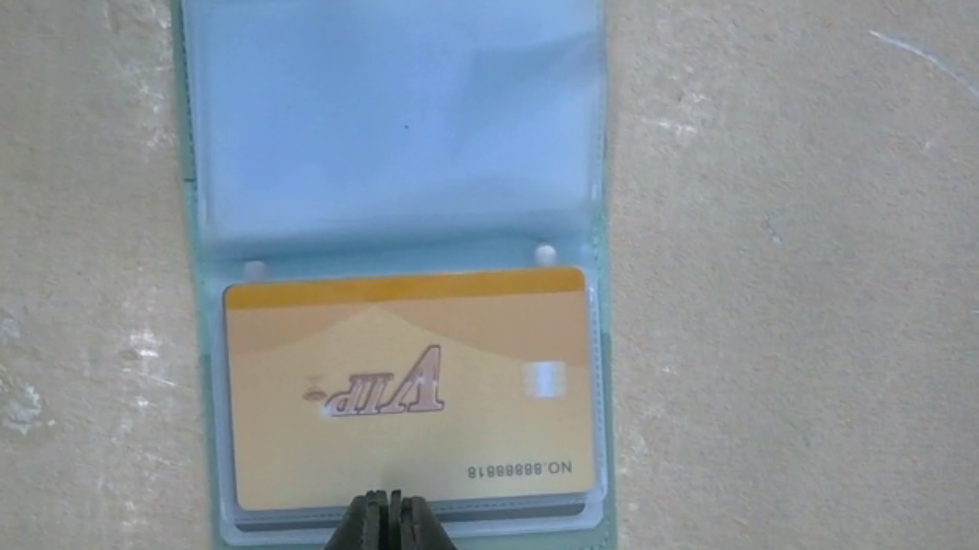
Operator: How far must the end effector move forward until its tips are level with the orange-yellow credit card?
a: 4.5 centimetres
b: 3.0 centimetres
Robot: b
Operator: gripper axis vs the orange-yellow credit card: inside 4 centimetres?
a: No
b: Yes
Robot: b
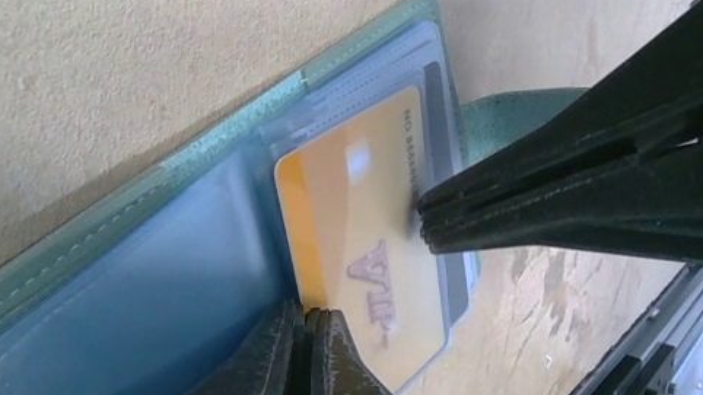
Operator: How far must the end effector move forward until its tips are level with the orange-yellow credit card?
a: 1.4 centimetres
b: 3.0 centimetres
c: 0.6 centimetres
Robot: b
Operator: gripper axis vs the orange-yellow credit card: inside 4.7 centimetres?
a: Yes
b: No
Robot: a
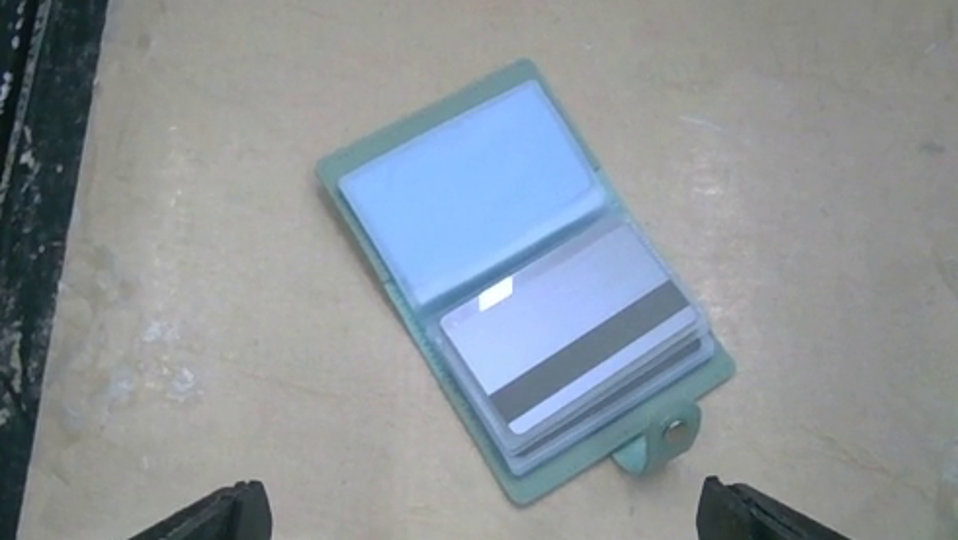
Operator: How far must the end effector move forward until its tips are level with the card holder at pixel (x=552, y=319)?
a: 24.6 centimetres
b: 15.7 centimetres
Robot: b
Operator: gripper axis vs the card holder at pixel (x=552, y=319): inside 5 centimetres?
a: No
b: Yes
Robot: a
